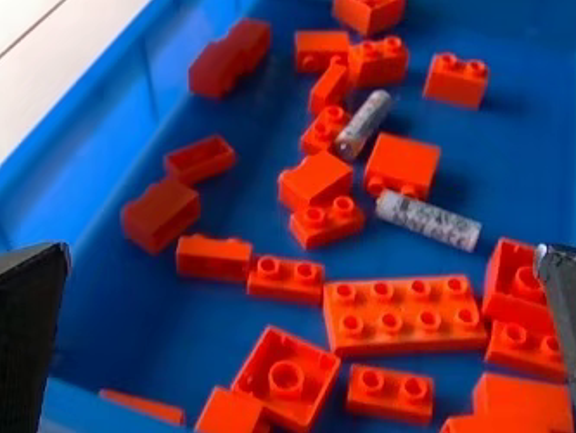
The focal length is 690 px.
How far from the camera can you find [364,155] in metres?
0.337

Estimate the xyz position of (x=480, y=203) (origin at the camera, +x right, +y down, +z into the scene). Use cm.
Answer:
(8.7, -0.6, 31.9)

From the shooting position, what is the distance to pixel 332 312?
26.3cm

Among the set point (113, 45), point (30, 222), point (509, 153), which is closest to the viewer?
point (30, 222)

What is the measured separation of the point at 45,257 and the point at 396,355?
0.629ft

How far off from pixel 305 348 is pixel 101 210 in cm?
11.4

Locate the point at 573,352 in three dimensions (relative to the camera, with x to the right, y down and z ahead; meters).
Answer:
(0.039, 0.019, 0.096)

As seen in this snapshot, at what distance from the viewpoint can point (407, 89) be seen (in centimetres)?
37.4

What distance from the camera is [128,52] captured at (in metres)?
0.293

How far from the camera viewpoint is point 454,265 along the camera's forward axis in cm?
29.4

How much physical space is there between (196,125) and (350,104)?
0.267ft

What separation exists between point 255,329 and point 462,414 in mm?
82

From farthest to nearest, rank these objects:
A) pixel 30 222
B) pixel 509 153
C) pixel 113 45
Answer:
1. pixel 509 153
2. pixel 113 45
3. pixel 30 222

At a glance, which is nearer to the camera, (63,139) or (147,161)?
(63,139)

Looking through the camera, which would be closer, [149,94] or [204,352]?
[204,352]

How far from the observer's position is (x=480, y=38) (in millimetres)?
390

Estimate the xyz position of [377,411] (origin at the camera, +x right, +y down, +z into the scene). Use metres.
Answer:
(0.031, 0.068, 0.240)

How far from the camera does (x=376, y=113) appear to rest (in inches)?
13.41

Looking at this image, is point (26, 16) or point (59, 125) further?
point (26, 16)

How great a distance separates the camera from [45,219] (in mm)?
261

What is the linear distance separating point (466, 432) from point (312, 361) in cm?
6.1

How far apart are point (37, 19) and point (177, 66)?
0.279ft

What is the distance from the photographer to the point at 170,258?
285 mm
